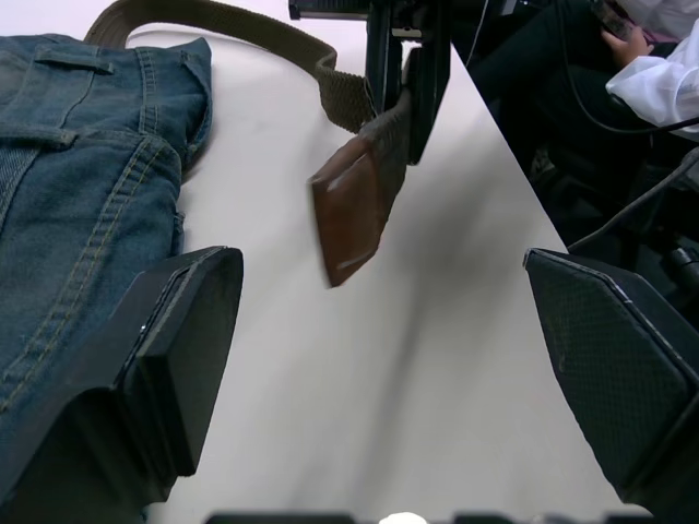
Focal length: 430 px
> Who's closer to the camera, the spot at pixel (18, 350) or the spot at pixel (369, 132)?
the spot at pixel (369, 132)
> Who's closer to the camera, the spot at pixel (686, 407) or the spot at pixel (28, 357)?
the spot at pixel (686, 407)
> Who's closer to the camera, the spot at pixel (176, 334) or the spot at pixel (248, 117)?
the spot at pixel (176, 334)
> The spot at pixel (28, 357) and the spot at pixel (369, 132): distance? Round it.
Close to 15 centimeters.
